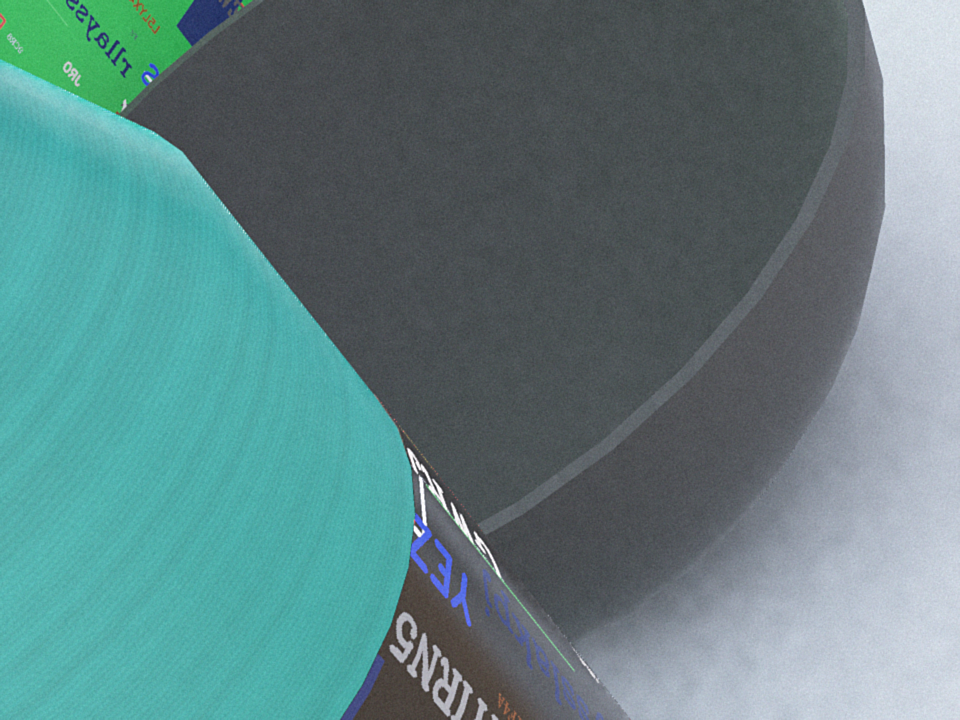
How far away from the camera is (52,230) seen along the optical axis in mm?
199

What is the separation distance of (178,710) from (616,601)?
0.593 ft

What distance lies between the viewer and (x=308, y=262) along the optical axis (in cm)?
50.0

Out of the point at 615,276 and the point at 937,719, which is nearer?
the point at 937,719

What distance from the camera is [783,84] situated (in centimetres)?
44.8

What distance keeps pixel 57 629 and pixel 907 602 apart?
22.5 cm

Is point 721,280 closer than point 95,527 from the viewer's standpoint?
No

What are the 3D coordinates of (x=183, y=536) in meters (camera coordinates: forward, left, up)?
(0.201, 0.025, -0.015)

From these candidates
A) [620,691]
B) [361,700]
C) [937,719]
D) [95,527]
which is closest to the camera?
[95,527]

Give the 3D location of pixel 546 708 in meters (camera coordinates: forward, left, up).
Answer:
(0.245, -0.007, -0.036)

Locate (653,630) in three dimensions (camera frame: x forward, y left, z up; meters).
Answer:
(0.418, -0.030, -0.047)

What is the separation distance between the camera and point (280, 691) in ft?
0.693

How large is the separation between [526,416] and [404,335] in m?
0.042

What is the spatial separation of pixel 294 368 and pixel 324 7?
28.5cm

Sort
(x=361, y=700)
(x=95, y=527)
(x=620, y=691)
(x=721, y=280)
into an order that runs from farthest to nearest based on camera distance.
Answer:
(x=721, y=280) > (x=620, y=691) > (x=361, y=700) > (x=95, y=527)

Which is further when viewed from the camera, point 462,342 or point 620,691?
point 462,342

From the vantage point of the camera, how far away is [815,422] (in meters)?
0.433

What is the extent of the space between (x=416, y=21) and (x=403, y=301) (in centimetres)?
5.8

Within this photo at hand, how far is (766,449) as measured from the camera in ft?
1.229

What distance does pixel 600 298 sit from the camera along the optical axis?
1.576ft

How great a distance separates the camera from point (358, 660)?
218mm

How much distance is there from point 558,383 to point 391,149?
0.067m

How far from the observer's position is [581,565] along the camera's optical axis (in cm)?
36.1
